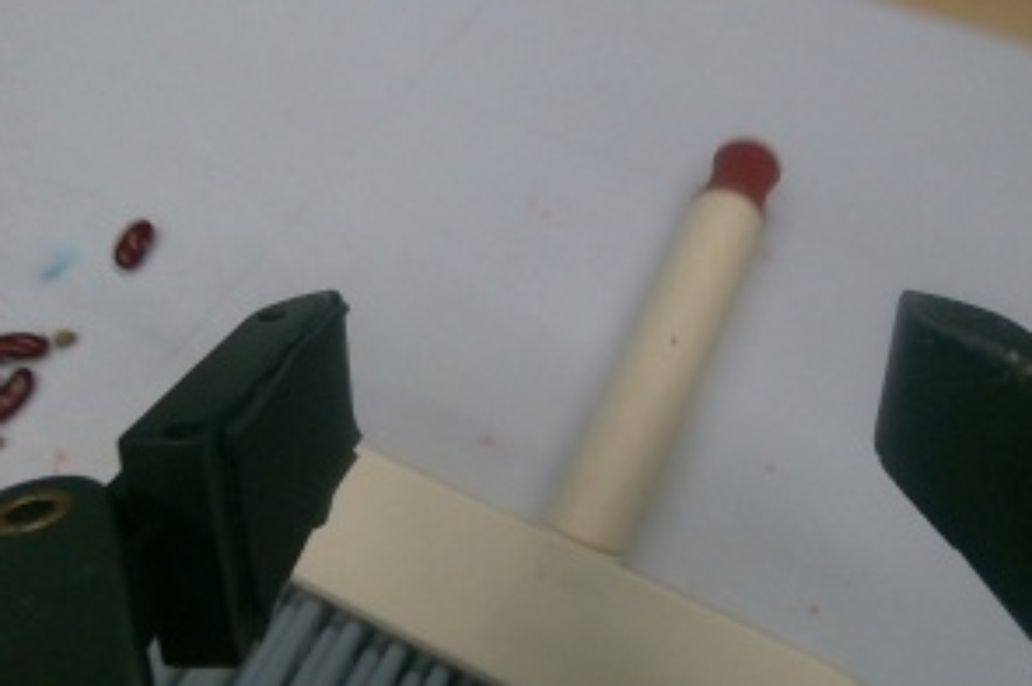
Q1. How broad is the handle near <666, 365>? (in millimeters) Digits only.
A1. 22

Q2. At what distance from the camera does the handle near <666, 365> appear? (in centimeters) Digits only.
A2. 20.4

